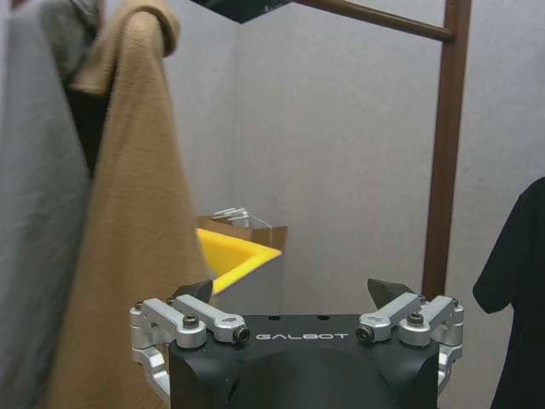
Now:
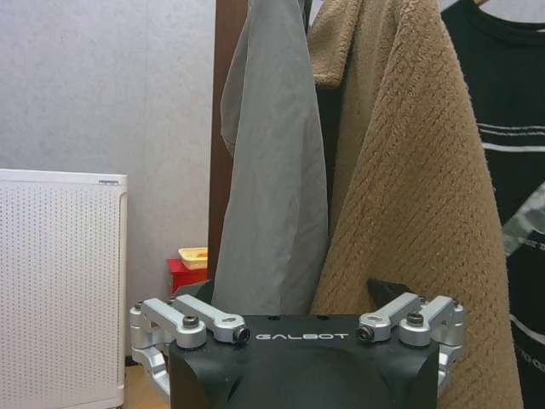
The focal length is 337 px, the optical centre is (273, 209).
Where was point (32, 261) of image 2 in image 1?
out of view
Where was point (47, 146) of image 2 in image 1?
out of view
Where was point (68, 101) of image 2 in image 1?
out of view
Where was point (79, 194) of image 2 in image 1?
out of view
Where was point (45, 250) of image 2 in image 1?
out of view
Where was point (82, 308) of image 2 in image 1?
out of view
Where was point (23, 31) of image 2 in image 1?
out of view
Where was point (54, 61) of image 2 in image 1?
out of view
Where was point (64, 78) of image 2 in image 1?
out of view
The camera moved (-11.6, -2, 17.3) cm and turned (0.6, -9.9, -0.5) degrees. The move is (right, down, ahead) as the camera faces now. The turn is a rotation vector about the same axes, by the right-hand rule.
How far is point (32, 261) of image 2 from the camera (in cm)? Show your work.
In image 1: out of view, so can't triangulate
Estimated depth ≈ 123.2 cm
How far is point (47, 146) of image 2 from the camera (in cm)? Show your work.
In image 1: out of view, so can't triangulate
Estimated depth ≈ 154.8 cm
